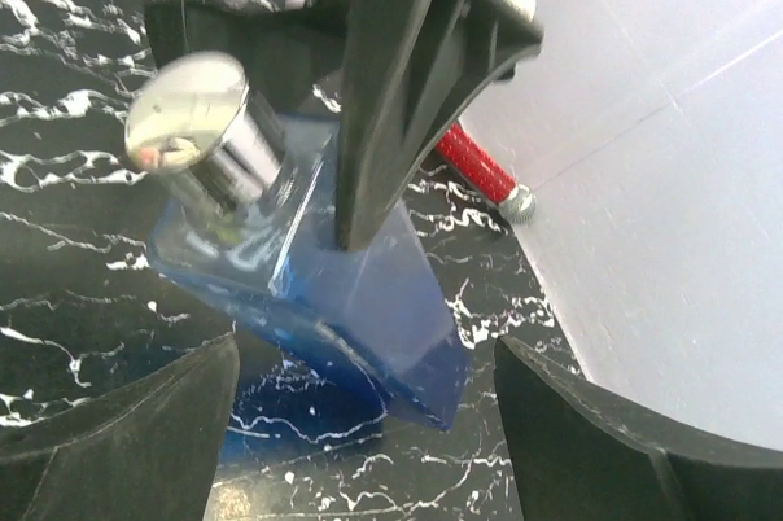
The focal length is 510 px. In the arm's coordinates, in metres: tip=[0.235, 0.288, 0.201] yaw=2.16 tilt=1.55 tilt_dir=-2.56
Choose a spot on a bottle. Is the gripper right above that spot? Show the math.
Bottle: at (243, 237)
Spot straight below the gripper: (148, 497)
Gap right in the image ≈ -0.043 m, after correcting for the viewing angle (in raw pixels, the point is right of the landing spot)
Gap up in the image ≈ 0.019 m
Image right, in the arm's axes = (cos(yaw), sin(yaw)) = (cos(2.16), sin(2.16)) = (-0.556, 0.831)
Image up, in the arm's axes = (-sin(yaw), cos(yaw)) = (-0.831, -0.556)
Move = gap right × image right + gap up × image up = -0.043 × (-0.556, 0.831) + 0.019 × (-0.831, -0.556) = (0.008, -0.046) m
Goal = tip + move = (0.235, 0.288) + (0.008, -0.046) = (0.243, 0.242) m
Length of the move = √(0.008² + (-0.046)²) = 0.047 m
Lined up (within 0.02 m)? 0.047 ≥ 0.02, so no
